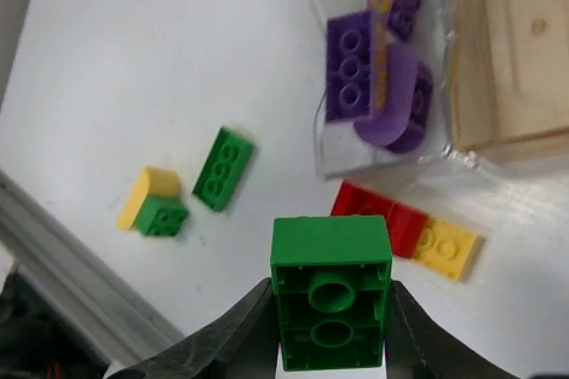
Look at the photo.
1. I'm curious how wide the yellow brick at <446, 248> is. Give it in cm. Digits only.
3
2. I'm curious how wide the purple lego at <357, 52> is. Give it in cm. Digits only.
4
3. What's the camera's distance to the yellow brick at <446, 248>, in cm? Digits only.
29
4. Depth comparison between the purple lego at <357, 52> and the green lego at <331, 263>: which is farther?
purple lego
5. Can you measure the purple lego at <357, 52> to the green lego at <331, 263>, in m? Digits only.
0.18
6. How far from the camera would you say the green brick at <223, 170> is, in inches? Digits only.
15
